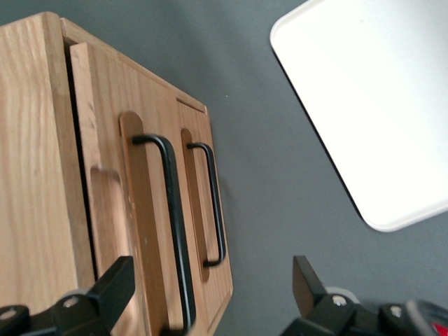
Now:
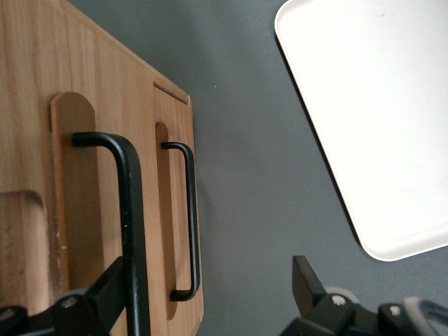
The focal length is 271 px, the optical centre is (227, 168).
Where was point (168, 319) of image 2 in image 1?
[203, 282]
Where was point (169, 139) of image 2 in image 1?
[193, 141]
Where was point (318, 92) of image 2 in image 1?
[313, 92]
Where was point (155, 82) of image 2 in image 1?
[177, 98]
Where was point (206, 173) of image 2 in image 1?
[225, 170]
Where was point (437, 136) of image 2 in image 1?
[421, 119]
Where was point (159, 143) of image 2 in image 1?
[185, 145]
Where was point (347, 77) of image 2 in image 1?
[337, 76]
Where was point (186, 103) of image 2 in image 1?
[203, 112]
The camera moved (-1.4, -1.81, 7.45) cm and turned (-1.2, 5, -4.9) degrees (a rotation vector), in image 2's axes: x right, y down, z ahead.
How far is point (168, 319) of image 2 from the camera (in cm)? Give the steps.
Same point in image 1: (203, 282)
Lens distortion: small
Without the rotation = (203, 282) rotated by (1.2, -5, 4.9) degrees = (170, 273)
Disparity in y = 273 - 319 = -46 px
Pixels from centre = 273 - 168 = 105 px
Depth = (focal length * move down - pixels from centre * move ahead) / disparity = (271 * (-1.81) - 105 * 7.45) / (-46) = (-490.51 - 782.25) / (-46) = -1272.76 / (-46) = 27.7 cm
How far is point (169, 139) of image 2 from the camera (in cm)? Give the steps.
Same point in image 1: (193, 141)
Lens distortion: small
Without the rotation = (193, 141) rotated by (1.2, -5, 4.9) degrees = (171, 131)
Disparity in y = 131 - 139 = -8 px, too small to triangulate
Estimated depth: about 30.1 cm
